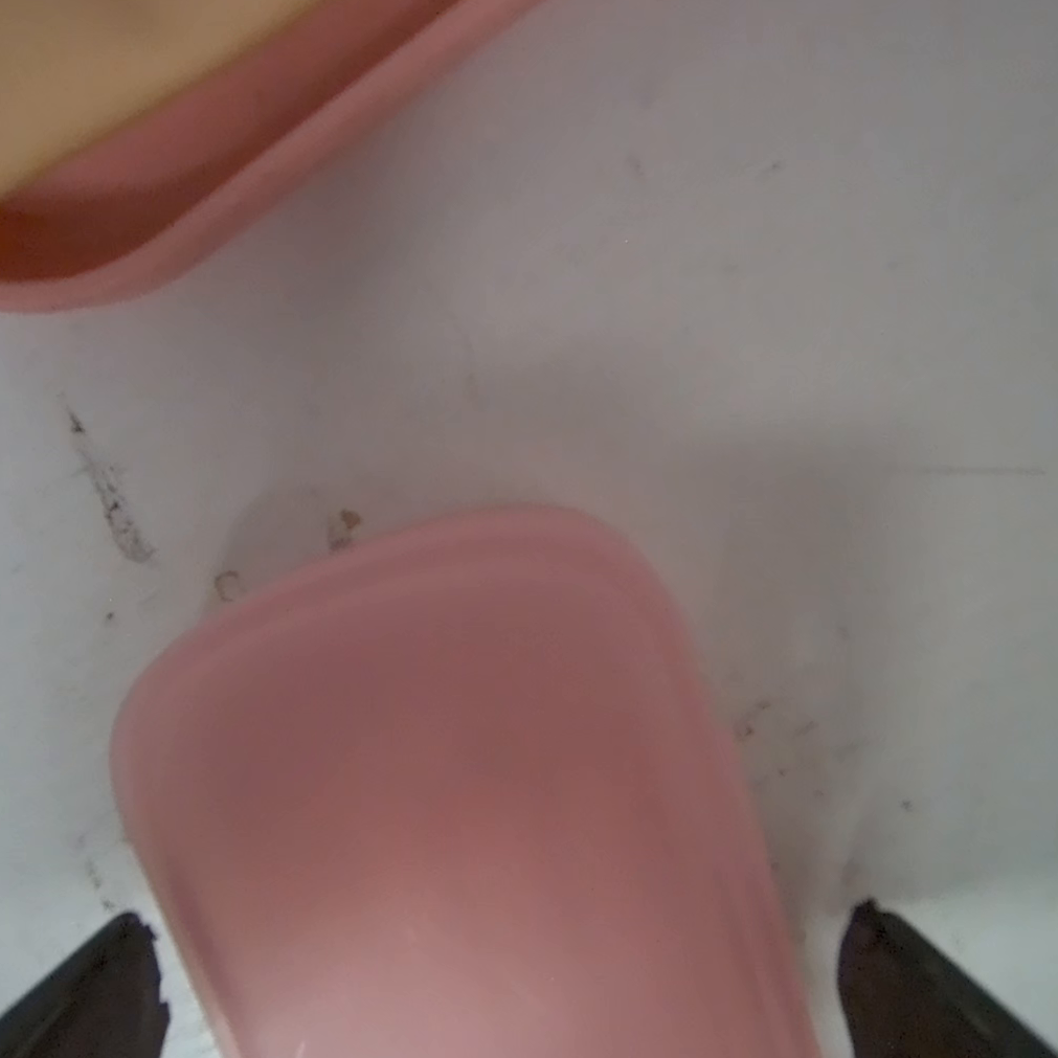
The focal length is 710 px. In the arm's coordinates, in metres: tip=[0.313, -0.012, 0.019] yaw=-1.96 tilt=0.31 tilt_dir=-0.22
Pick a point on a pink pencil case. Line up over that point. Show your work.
Pink pencil case: at (240, 124)
Spot straight below the gripper: (502, 919)
Error right in the picture ~ -0.031 m
Error up in the picture ~ 0.097 m
Picture right, in the arm's axes = (cos(yaw), sin(yaw)) = (cos(-1.96), sin(-1.96)) = (-0.379, -0.925)
Picture up, in the arm's axes = (-sin(yaw), cos(yaw)) = (0.925, -0.379)
Move = error right * picture right + error up * picture up = -0.031 * (-0.379, -0.925) + 0.097 * (0.925, -0.379) = (0.101, -0.008) m
Goal = tip + move = (0.313, -0.012) + (0.101, -0.008) = (0.414, -0.020) m
Distance to move = sqrt(0.101**2 + (-0.008)**2) = 0.101 m
Lined up already (within 0.02 m)? 0.101 >= 0.02, so no
